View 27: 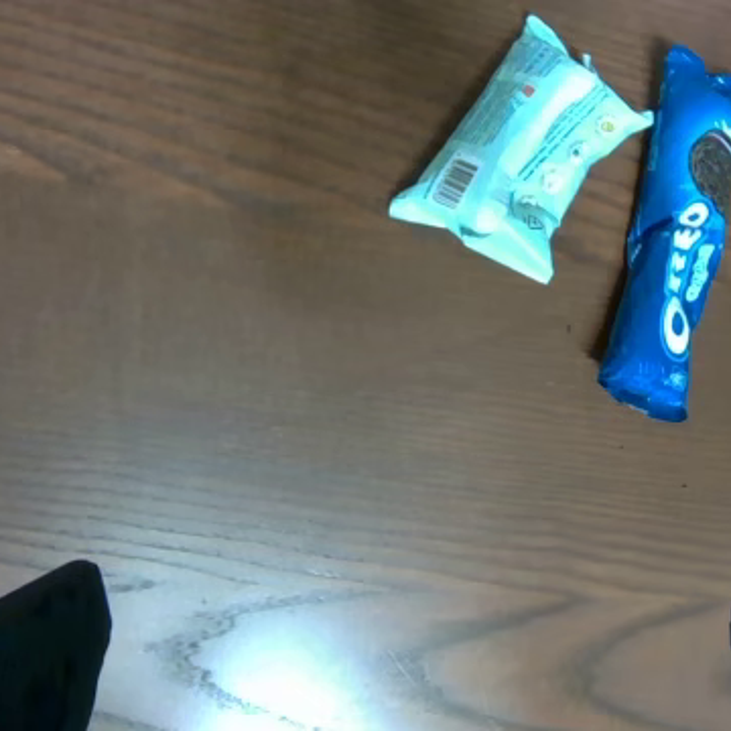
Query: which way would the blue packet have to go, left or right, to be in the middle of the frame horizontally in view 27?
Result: left
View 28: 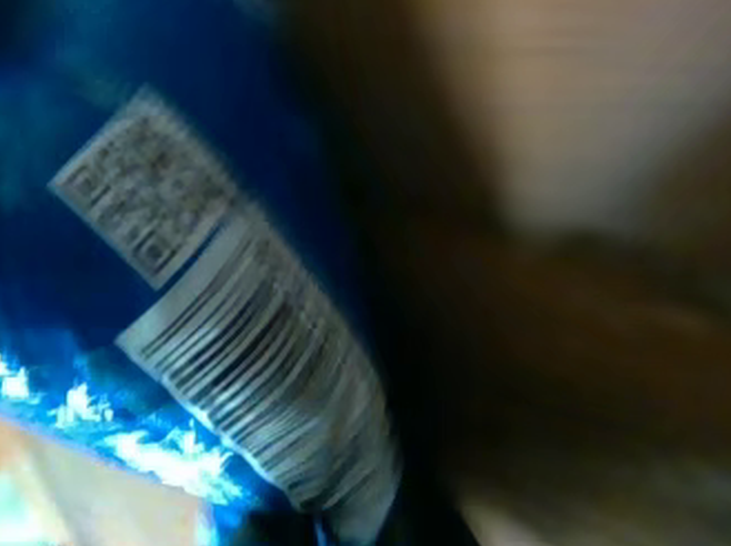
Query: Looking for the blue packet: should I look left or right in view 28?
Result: left
